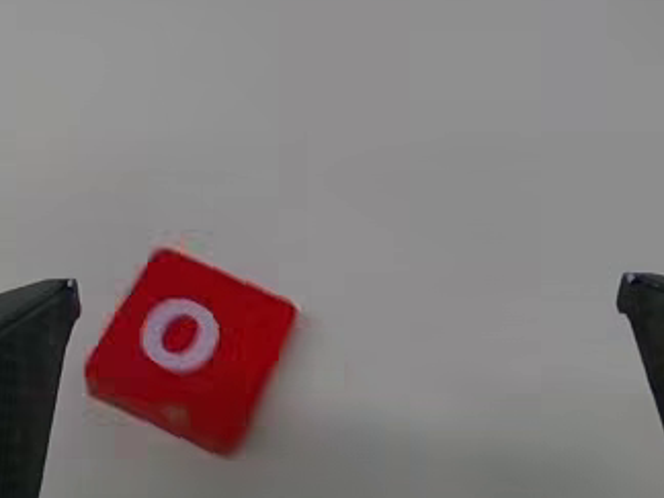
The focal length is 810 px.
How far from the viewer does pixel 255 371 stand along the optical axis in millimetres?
153

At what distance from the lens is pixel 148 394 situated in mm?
146

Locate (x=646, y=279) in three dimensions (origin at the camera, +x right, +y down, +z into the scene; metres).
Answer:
(0.039, 0.004, 0.105)

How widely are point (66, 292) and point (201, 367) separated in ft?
0.18

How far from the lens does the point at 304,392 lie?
171 millimetres

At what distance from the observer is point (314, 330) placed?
0.584ft

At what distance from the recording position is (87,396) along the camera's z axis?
0.16m

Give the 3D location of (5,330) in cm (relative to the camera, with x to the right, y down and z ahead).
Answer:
(-3.2, 0.8, 7.7)

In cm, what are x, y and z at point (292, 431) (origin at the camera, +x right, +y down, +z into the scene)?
(-0.8, 3.7, 16.6)

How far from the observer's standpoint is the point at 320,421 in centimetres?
16.7

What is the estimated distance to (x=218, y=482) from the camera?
0.16 metres

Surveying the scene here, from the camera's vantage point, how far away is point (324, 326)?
0.586ft

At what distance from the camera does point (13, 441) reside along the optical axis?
78 mm
